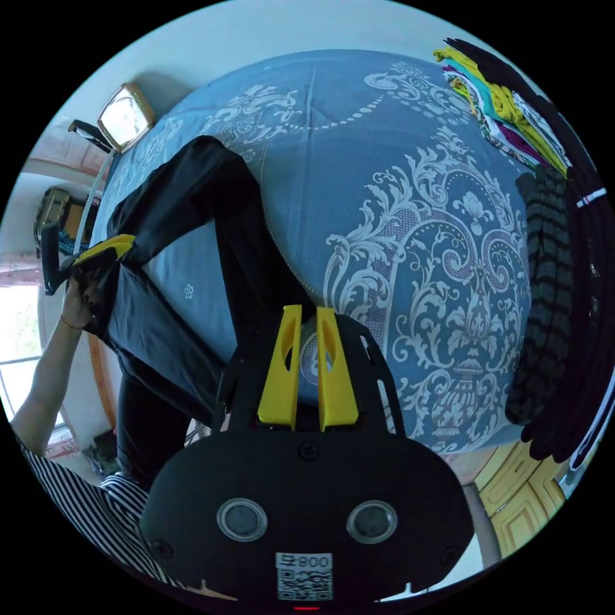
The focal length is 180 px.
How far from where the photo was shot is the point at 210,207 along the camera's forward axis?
195 millimetres

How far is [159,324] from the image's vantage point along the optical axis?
0.250m

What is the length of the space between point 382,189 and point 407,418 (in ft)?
0.868

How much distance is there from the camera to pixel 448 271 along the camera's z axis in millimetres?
157

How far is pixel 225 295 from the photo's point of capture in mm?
220

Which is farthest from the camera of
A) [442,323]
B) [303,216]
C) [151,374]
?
[151,374]

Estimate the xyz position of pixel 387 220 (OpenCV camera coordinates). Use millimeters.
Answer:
(87, -101, 172)

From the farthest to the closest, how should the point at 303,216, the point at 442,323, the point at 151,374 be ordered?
the point at 151,374, the point at 303,216, the point at 442,323

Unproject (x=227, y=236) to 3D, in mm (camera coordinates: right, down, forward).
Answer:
(-103, -97, 204)

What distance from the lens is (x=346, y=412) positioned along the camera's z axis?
0.061 meters

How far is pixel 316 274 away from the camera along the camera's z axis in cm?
19.3

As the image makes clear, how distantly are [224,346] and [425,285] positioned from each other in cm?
25.1

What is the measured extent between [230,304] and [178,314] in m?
0.119

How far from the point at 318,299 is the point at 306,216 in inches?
3.87

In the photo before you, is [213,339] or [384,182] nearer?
[384,182]

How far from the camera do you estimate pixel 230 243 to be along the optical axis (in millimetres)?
202

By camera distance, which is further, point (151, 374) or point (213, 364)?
point (151, 374)

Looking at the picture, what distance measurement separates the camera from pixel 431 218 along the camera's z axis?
6.24 inches

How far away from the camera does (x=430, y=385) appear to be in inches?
6.40

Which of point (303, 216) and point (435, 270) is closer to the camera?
point (435, 270)

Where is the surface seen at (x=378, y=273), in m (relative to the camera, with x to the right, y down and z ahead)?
(0.074, -0.041, 0.177)

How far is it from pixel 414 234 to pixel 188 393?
0.393 metres

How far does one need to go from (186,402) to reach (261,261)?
26.7 cm
